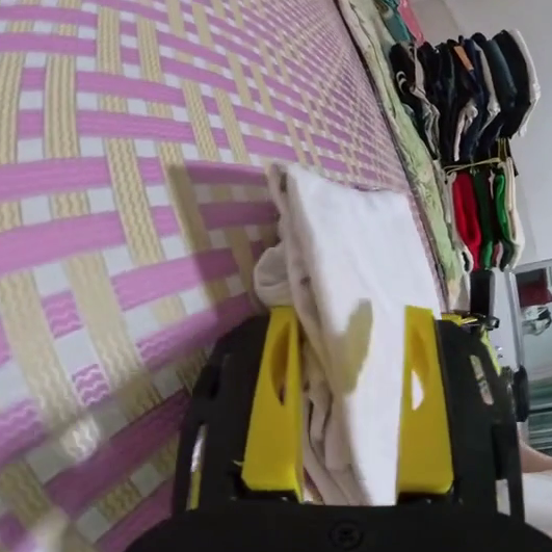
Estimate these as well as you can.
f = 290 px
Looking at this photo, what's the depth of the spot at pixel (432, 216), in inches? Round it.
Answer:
29 in
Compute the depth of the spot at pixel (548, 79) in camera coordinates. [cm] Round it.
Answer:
129 cm
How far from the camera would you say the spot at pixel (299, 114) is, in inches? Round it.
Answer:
12 in
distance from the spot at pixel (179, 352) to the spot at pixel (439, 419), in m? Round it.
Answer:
0.12 m
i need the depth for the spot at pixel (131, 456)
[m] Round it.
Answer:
0.10 m
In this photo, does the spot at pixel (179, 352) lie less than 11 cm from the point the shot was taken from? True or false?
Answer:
False
